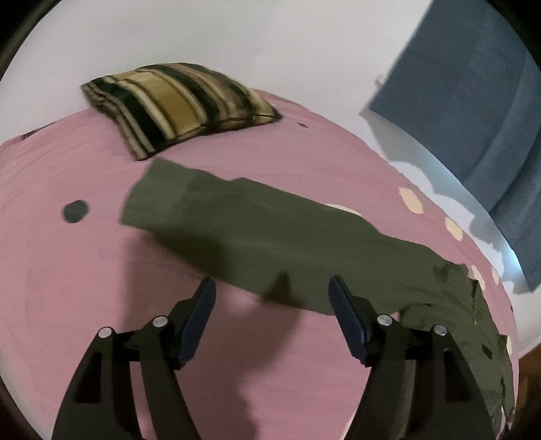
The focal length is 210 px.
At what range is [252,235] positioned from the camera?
0.661ft

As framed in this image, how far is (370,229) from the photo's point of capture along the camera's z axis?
0.834ft

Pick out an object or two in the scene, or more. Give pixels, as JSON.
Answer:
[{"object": "bed", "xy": [84, 271]}]

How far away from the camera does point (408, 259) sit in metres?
0.248

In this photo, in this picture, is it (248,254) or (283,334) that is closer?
(283,334)

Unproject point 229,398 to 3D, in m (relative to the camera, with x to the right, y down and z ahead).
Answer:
(-0.030, 0.119, 0.106)

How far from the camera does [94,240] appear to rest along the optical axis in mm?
141

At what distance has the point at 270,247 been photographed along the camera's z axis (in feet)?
0.651

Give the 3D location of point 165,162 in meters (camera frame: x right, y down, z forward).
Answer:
(-0.122, -0.073, 0.210)

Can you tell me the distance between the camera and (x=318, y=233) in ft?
0.756

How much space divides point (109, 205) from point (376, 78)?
916 millimetres

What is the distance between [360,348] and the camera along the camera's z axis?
2.59 inches

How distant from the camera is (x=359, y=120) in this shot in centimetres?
73.0

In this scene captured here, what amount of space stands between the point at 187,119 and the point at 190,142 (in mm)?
40

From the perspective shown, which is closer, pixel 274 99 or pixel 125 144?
pixel 125 144

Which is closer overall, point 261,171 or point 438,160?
point 261,171

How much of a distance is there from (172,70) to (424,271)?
599 millimetres

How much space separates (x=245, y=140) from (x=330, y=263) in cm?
27.4
